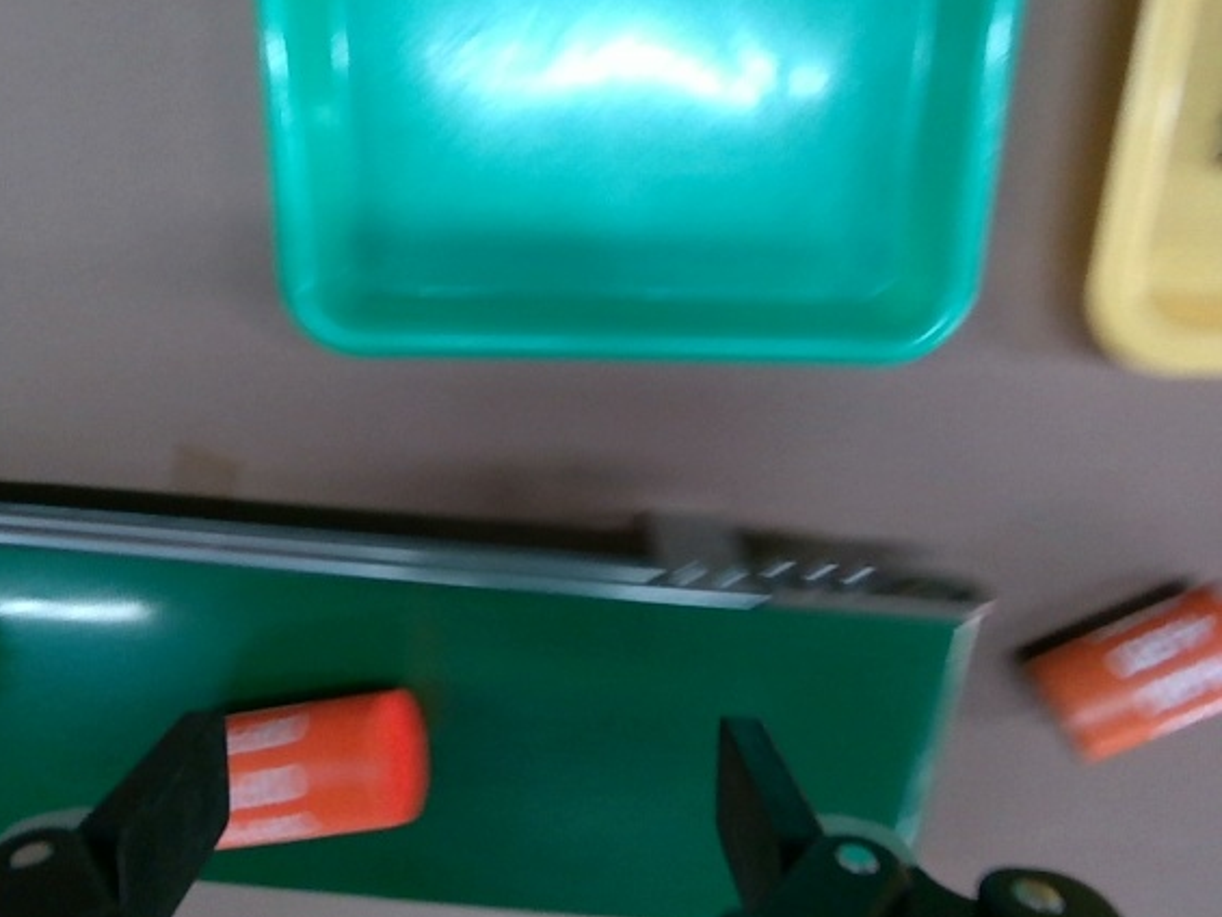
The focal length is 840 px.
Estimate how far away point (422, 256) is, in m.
0.326
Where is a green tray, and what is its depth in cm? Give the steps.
Location: (647, 133)
Endpoints: (271, 137), (1000, 137)
Span in the image = 1000 - 271 = 729 px
Actual span ~ 25.0 cm
Depth = focal length * actual span / span in the image = 840 * 25.0 / 729 = 28.8 cm
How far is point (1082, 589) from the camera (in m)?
0.355
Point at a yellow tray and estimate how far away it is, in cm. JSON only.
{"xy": [1158, 262], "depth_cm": 31.3}
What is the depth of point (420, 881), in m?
0.335
